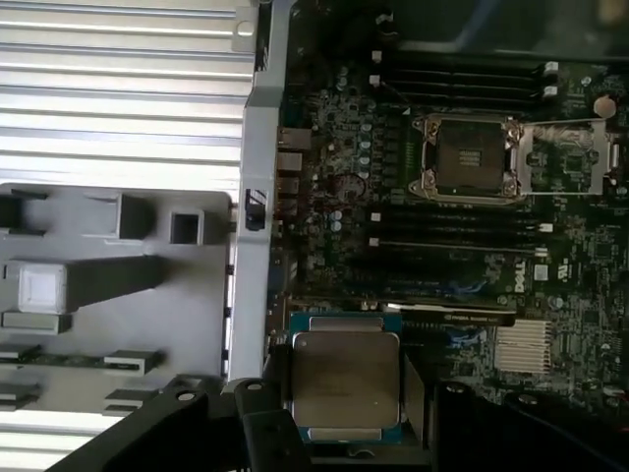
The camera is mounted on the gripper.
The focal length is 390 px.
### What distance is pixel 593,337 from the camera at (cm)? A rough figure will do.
33 cm.

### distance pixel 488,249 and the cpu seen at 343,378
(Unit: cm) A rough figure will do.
23 cm.

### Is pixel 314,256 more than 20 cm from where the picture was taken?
Yes.

